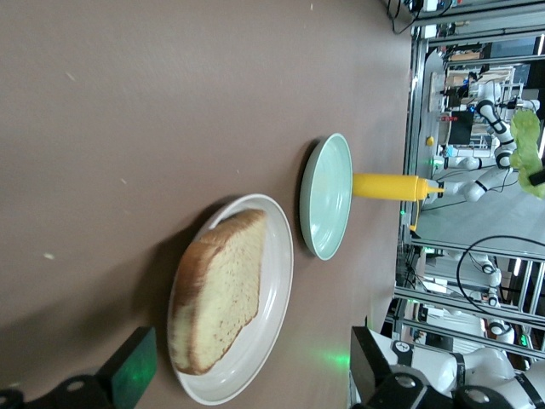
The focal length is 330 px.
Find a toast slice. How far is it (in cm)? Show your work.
Location: (216, 296)
Edges: (208, 369), (223, 220)
Apparent size = √((223 − 208)² + (369 − 220)²) = 150 px
Real size ≈ 11.4 cm
Depth = focal length × real size / apparent size = 330 × 11.4 / 150 = 25.1 cm
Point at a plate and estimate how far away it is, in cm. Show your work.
Location: (326, 187)
Edges: (320, 258), (330, 137)
Apparent size = √((330 − 320)² + (258 − 137)²) = 121 px
Real size ≈ 19.0 cm
Depth = focal length × real size / apparent size = 330 × 19.0 / 121 = 51.8 cm
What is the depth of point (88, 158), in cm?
19.4
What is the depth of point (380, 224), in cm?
109.7
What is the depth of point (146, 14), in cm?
21.9
